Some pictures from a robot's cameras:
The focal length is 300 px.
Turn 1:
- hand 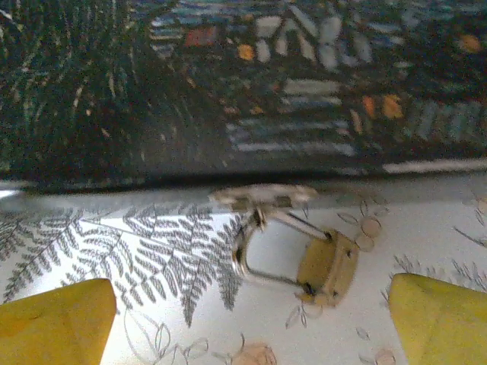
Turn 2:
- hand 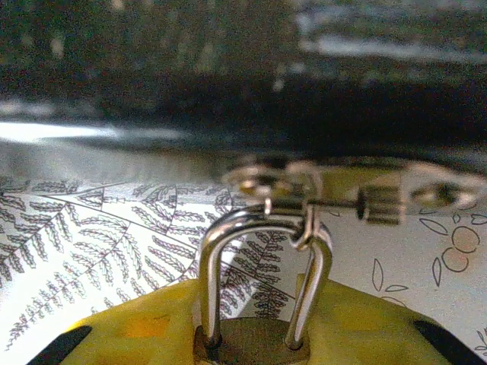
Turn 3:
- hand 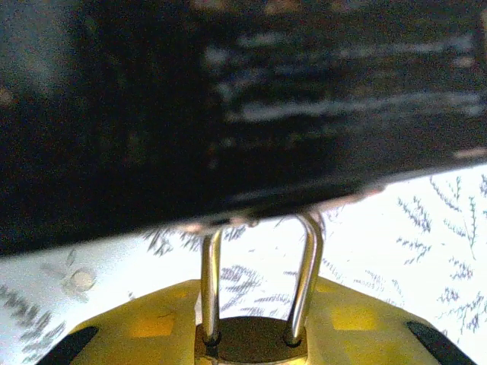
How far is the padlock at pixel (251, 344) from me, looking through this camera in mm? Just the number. 75
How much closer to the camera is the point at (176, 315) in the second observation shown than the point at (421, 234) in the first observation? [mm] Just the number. 72
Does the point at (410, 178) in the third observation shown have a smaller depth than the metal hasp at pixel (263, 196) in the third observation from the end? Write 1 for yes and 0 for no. 0
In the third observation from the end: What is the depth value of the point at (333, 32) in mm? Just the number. 63
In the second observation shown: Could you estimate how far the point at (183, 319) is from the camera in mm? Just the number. 66
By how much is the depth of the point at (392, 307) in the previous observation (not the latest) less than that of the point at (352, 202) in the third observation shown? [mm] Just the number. 57
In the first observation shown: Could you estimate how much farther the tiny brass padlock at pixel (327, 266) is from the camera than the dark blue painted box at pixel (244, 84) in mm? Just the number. 55
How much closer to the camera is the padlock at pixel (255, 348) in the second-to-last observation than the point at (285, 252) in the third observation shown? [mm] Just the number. 38
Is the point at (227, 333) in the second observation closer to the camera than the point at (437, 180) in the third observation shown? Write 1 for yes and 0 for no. 1
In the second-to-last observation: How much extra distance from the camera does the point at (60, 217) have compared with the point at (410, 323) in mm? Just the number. 42
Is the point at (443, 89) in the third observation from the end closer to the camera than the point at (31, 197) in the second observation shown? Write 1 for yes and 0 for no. 1
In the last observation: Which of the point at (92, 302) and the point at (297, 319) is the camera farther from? point at (92, 302)
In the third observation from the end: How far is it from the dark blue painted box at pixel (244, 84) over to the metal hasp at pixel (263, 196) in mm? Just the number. 23
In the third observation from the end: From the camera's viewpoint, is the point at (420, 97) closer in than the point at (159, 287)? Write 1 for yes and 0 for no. 1
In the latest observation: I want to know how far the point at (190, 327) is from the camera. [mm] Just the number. 64
